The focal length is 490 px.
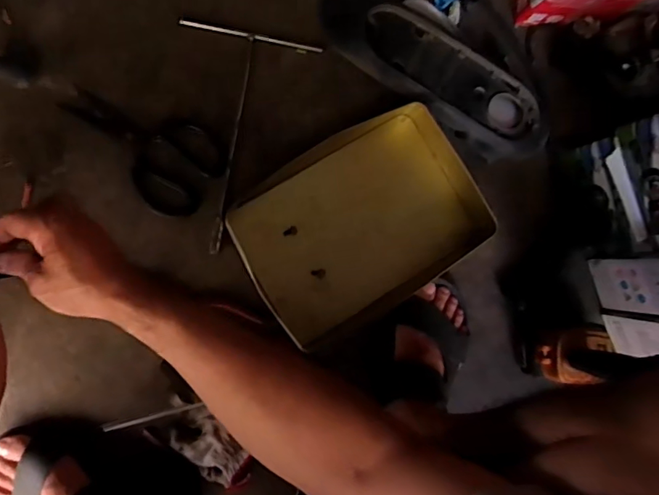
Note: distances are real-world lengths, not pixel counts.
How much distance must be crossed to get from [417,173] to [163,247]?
370 mm

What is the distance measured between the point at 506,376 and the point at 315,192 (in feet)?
1.222

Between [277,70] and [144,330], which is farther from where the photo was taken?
[277,70]

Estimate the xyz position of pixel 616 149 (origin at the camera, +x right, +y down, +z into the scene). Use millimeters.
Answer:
(379, -131, 667)

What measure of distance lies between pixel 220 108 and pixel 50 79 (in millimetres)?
225

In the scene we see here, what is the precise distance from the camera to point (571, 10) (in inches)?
28.63

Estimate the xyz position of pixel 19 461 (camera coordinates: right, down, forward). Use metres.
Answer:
(-0.364, 0.250, 0.575)

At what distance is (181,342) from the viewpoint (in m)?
0.389

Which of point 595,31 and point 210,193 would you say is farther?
point 595,31

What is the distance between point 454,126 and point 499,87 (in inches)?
3.35

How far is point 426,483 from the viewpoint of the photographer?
1.065ft

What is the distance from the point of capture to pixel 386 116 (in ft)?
2.238

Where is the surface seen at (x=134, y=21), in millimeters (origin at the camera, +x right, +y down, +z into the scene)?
(-262, -304, 638)

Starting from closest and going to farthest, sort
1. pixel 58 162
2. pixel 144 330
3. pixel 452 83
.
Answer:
pixel 144 330
pixel 58 162
pixel 452 83

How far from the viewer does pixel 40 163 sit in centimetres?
61.8

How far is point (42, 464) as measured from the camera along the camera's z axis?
574 millimetres

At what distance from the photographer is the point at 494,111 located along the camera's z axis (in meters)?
0.709

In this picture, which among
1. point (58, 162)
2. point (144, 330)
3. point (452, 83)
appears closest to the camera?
point (144, 330)

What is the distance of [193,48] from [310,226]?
11.31 inches

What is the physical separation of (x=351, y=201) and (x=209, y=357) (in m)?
0.358

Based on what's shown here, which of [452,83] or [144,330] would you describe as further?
[452,83]

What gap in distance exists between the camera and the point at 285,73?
2.214ft

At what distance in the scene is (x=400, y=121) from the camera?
71.3 centimetres
